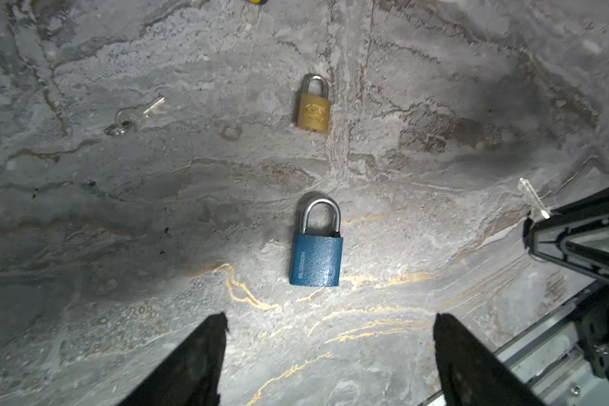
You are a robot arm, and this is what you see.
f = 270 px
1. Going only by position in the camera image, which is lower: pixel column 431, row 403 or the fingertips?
Pixel column 431, row 403 is lower in the camera image.
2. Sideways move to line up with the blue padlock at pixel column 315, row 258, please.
It's 0.4 in to the left.
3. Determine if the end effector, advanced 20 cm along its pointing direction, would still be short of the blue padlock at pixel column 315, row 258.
No
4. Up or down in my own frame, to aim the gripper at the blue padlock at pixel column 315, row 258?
Move down.
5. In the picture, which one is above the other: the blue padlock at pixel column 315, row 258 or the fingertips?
In the picture, the blue padlock at pixel column 315, row 258 is above the fingertips.
